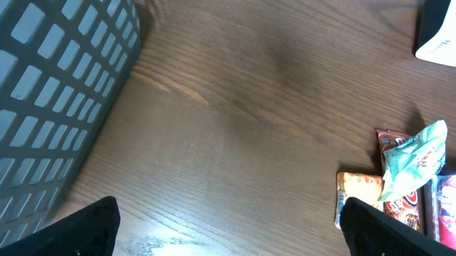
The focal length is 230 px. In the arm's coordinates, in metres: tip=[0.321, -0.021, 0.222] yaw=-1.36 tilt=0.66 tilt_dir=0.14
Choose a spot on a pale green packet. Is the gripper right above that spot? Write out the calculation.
Pale green packet: at (414, 159)
Spot straight below the gripper: (218, 185)
Error right in the image ≈ 0.244 m
Error up in the image ≈ 0.036 m
Image right, in the arm's axes = (cos(yaw), sin(yaw)) = (cos(-1.36), sin(-1.36)) = (0.209, -0.978)
Image up, in the arm's axes = (-sin(yaw), cos(yaw)) = (0.978, 0.209)
Move = error right * image right + error up * image up = 0.244 * (0.209, -0.978) + 0.036 * (0.978, 0.209) = (0.086, -0.231) m
Goal = tip + move = (0.321, -0.021) + (0.086, -0.231) = (0.407, -0.252) m
Length of the move = sqrt(0.086^2 + (-0.231)^2) = 0.246 m
Lined up (within 0.02 m)? 0.246 >= 0.02, so no
